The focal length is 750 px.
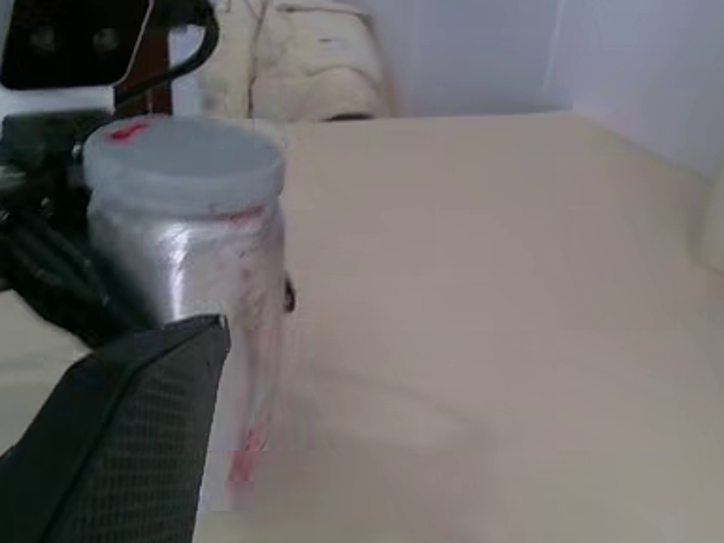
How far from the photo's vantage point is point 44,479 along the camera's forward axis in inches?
2.51

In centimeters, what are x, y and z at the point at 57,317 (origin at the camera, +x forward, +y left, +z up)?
(22.5, 9.0, -1.4)

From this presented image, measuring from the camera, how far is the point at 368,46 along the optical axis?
4.423 ft

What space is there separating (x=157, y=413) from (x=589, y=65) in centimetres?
90.2

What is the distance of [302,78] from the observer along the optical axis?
1.286 meters

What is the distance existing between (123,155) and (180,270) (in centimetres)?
3.6

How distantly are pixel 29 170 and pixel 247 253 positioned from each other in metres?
0.079

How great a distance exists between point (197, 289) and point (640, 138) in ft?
2.413

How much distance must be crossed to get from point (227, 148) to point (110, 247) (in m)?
0.044

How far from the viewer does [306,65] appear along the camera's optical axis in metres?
1.283

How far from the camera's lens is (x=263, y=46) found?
1.361 metres

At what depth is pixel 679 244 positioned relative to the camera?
60.2 cm

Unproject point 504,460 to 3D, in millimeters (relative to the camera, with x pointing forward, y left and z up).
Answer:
(358, -70, -93)

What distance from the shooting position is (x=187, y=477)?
0.288ft

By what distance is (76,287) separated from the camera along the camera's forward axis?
21.8 centimetres

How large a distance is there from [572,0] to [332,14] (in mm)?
572

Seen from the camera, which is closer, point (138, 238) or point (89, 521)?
point (89, 521)

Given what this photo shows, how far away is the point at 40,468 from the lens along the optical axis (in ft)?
0.213

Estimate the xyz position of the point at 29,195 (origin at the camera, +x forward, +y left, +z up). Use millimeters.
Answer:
(238, 103, 24)
